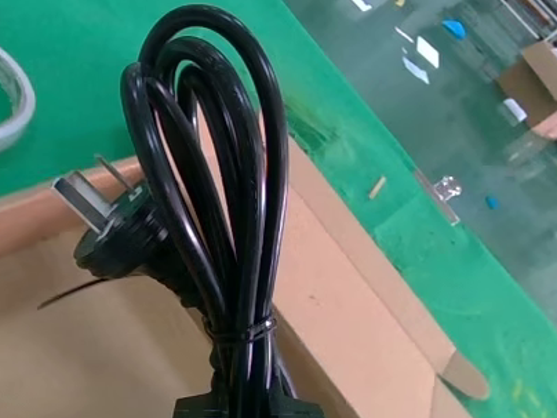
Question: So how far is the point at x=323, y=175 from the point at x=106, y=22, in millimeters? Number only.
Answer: 236

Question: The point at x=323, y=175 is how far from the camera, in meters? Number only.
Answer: 0.513

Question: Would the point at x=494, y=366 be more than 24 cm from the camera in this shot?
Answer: yes

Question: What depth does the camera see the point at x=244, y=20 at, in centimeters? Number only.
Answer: 59.5

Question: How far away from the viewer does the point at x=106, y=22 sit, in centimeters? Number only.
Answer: 43.6

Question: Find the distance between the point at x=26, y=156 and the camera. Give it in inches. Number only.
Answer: 12.3

